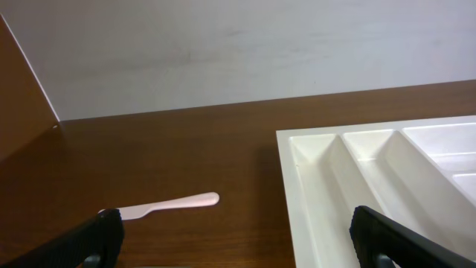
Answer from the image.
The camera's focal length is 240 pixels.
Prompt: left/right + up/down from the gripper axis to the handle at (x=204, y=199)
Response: Left by 48 mm / down by 154 mm

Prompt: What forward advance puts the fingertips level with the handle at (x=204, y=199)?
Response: Approx. 188 mm

